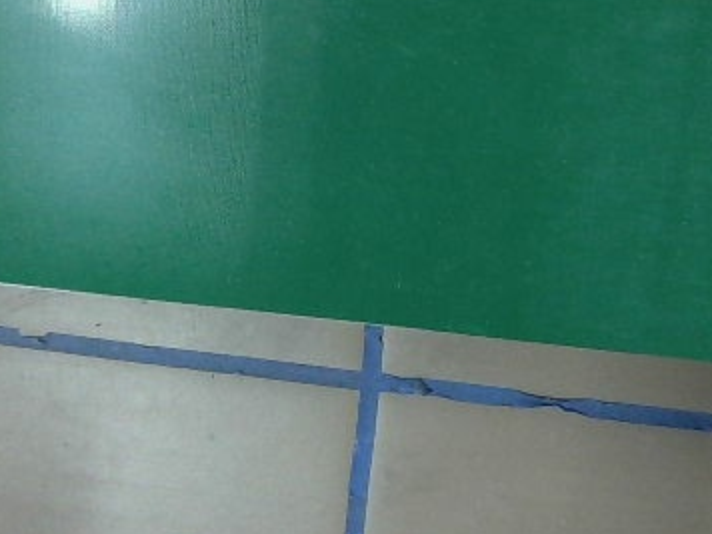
point (x=215, y=463) distance from lens = 50.0 cm
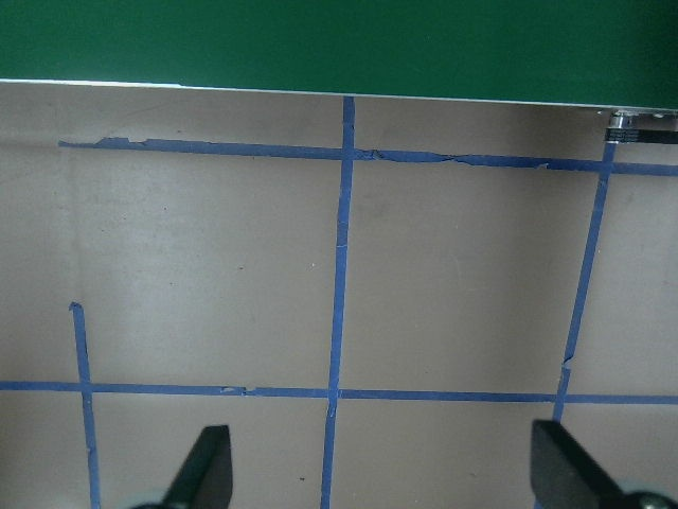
point (x=192, y=423) distance from lens = 50.2 cm
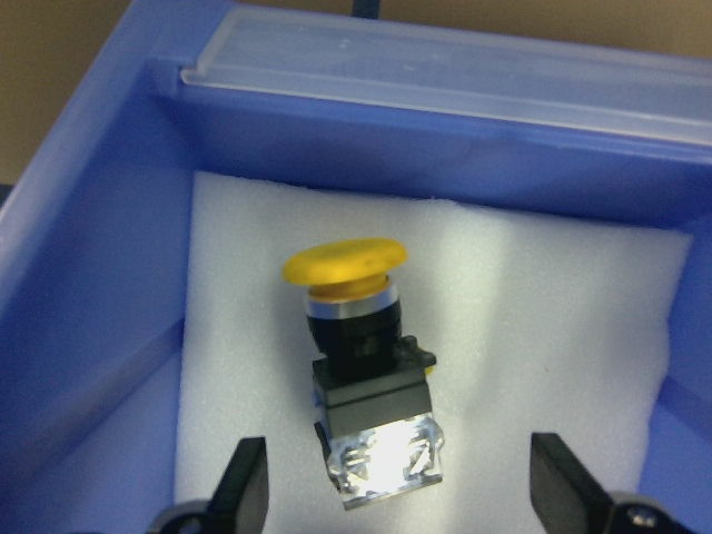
point (x=392, y=98) distance from lens = 14.0 cm
